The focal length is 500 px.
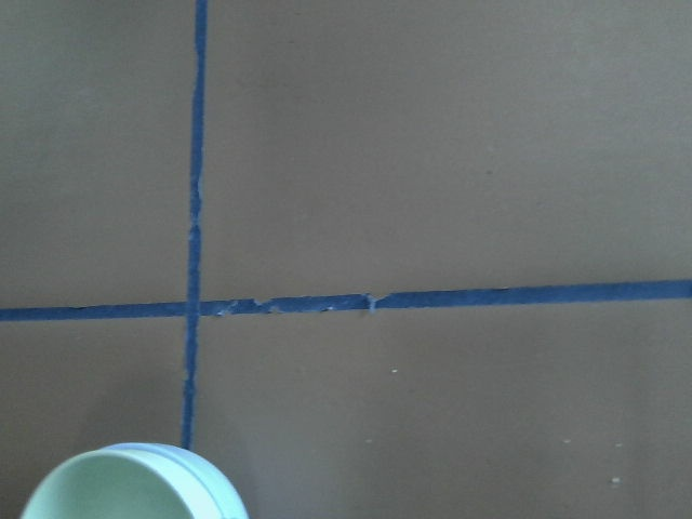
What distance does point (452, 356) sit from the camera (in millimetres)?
305

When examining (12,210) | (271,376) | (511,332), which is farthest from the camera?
(12,210)

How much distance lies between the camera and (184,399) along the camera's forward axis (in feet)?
1.060

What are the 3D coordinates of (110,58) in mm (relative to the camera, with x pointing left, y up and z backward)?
(170, 143, -359)

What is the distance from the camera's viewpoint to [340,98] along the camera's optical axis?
0.341m

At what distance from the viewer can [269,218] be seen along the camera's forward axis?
13.20 inches

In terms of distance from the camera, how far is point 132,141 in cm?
35.0

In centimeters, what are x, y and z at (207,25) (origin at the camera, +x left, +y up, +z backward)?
(10.0, 16.5, -35.5)

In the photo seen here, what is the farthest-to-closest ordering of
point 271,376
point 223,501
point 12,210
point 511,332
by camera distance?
point 12,210 → point 271,376 → point 511,332 → point 223,501

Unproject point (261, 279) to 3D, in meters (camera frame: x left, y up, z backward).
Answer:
(0.057, -0.014, -0.330)

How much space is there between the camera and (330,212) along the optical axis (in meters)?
0.333

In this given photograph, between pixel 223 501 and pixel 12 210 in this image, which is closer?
pixel 223 501

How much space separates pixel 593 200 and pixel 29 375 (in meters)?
0.380

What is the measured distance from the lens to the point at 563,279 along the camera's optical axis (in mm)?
299

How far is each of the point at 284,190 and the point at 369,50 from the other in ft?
0.373

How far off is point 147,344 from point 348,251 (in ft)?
0.480

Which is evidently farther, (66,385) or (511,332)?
(66,385)

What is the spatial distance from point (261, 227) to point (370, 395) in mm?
130

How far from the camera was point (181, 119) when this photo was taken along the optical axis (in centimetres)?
34.9

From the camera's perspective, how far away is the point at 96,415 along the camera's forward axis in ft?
1.071

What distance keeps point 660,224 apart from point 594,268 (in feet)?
0.154

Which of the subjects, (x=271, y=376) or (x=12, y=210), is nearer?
(x=271, y=376)

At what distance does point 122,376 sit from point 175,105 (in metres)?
0.189
